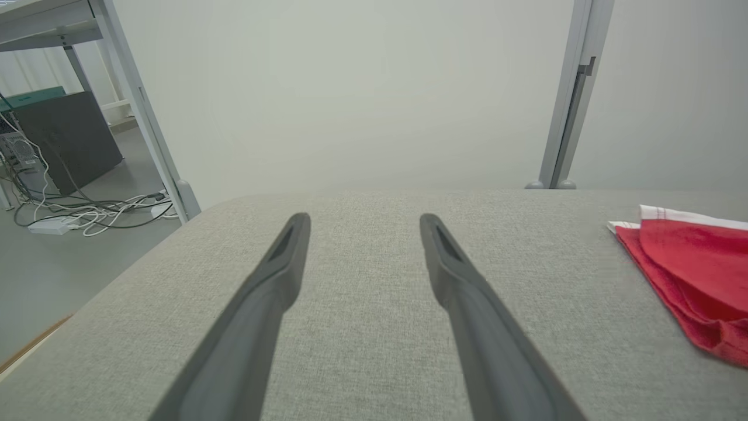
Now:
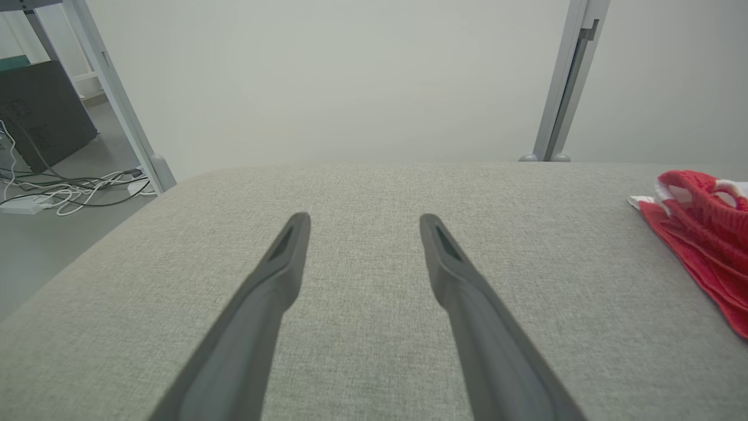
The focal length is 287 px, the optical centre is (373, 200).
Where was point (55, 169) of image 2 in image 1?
[84, 192]
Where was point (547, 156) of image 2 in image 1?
[553, 183]
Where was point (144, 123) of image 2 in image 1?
[173, 151]
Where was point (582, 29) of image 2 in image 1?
[580, 65]
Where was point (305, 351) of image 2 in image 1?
[333, 355]
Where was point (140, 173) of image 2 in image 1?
[163, 197]
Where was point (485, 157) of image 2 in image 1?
[493, 184]
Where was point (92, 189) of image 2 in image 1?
[117, 212]
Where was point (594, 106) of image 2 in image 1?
[595, 135]
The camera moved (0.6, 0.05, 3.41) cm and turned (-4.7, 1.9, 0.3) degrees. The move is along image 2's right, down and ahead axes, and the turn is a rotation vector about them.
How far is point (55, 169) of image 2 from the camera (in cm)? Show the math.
Match in image 1: (84, 192)
Lens distortion: too large to triangulate
Estimated depth ≈ 136.4 cm
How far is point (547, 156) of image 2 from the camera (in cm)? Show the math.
Match in image 1: (553, 183)
Lens distortion: small
Without the rotation = (553, 183) rotated by (4.7, -1.9, -0.3) degrees = (541, 159)
Parallax in x = 541 − 547 = -6 px, too small to triangulate
Estimated depth ≈ 63.6 cm
